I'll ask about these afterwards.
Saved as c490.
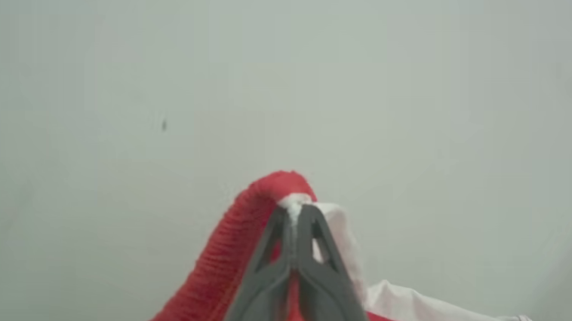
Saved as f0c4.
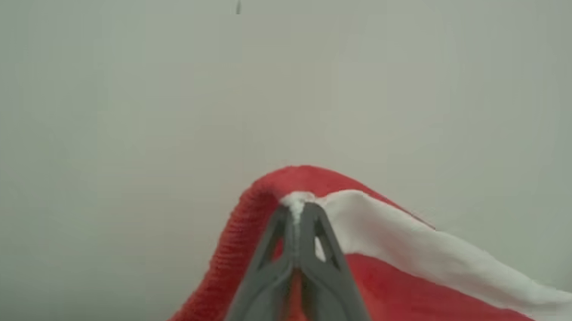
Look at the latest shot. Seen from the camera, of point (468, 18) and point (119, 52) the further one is point (468, 18).
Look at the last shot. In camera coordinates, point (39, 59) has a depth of twenty-five centimetres.
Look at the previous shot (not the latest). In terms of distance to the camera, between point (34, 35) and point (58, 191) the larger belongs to point (58, 191).
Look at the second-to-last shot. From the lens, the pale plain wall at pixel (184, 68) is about thirty centimetres away.
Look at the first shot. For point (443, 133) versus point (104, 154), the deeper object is point (443, 133).
